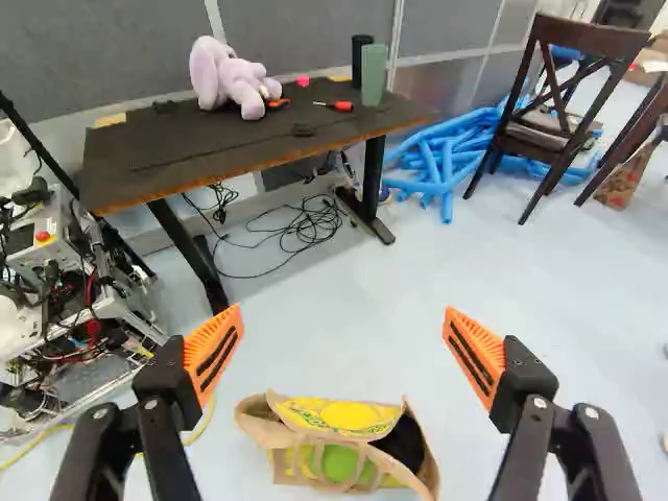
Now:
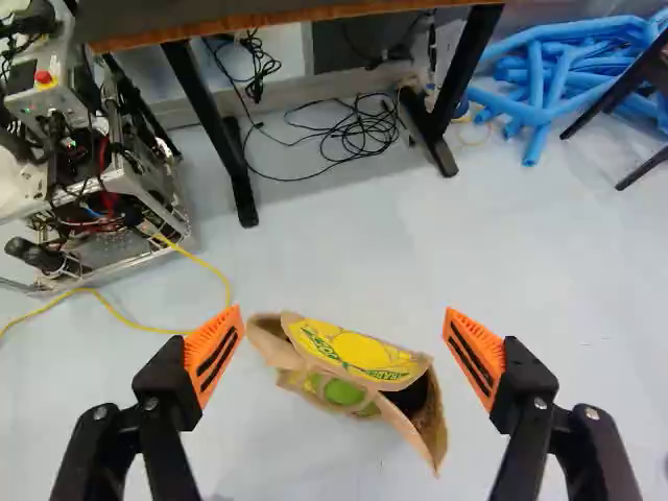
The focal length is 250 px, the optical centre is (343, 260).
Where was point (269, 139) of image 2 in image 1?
[235, 246]
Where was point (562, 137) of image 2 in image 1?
[464, 197]
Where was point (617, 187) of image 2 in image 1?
[519, 223]
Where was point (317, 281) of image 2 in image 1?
[297, 360]
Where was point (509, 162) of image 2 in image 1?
[432, 223]
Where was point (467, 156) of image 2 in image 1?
[399, 226]
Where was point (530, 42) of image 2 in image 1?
[420, 141]
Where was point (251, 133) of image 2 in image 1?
[218, 244]
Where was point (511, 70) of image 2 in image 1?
[412, 161]
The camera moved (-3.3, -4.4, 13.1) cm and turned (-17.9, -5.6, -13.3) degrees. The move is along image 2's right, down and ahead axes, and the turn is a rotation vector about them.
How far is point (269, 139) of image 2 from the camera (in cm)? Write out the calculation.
In image 1: (235, 246)
Lens distortion: small
With the camera's turn undone = (235, 246) rotated by (17.9, 5.6, 13.3) degrees = (271, 143)
Disparity in y = 143 - 139 = 4 px, too small to triangulate
Depth: about 115.6 cm
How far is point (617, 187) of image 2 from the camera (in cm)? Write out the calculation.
In image 1: (519, 223)
Lens distortion: too large to triangulate
Depth: about 113.5 cm
